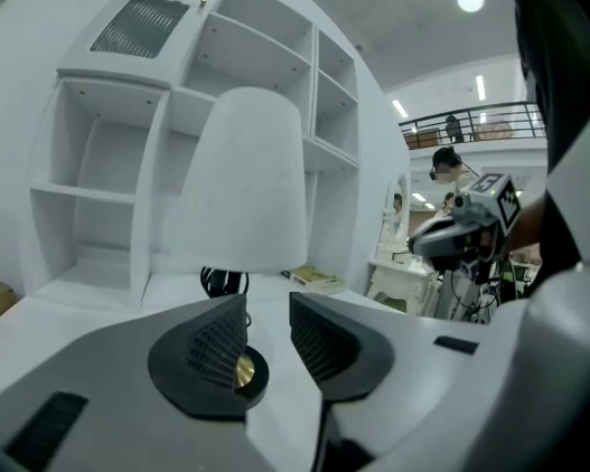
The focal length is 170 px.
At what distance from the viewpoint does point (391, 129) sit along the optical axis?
140.9cm

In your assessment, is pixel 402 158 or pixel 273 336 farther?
pixel 402 158

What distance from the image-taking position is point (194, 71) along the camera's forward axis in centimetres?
38.6

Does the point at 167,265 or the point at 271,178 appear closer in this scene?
the point at 271,178

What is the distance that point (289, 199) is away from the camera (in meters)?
0.14

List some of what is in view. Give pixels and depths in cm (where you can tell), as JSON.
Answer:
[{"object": "black cord", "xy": [218, 283]}, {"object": "shade", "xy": [246, 180], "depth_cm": 12.2}]

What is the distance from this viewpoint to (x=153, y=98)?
22.4 cm

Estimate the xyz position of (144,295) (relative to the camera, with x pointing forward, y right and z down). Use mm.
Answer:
(313, -360, 160)

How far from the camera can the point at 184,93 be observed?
246 millimetres

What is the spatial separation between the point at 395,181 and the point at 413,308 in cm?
113.6

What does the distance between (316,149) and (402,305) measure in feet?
4.22

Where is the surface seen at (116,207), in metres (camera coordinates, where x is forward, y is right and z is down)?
(0.353, -0.551, -0.076)

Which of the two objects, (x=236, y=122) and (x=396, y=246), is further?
(x=396, y=246)

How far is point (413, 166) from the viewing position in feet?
11.11

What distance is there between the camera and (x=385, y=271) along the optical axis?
4.077 ft

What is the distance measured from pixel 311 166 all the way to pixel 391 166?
3.743ft

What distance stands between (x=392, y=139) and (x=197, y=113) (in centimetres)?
175.9

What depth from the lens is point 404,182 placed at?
1.64m
